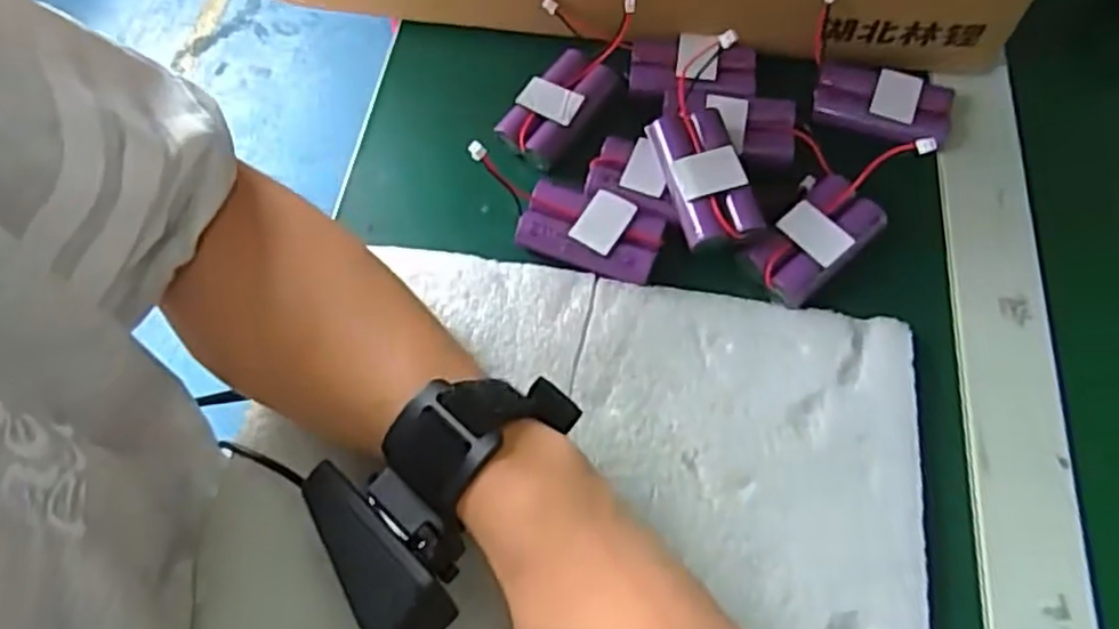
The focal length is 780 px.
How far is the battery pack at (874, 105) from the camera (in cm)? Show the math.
Edge pixels: (813, 90), (952, 119)
Actual size ≈ 7.4 cm
Size in the image = √((952 - 813)² + (119 - 90)²) = 142 px
Distance = focal length × actual size / size in the image = 780 × 7.4 / 142 = 40.6 cm
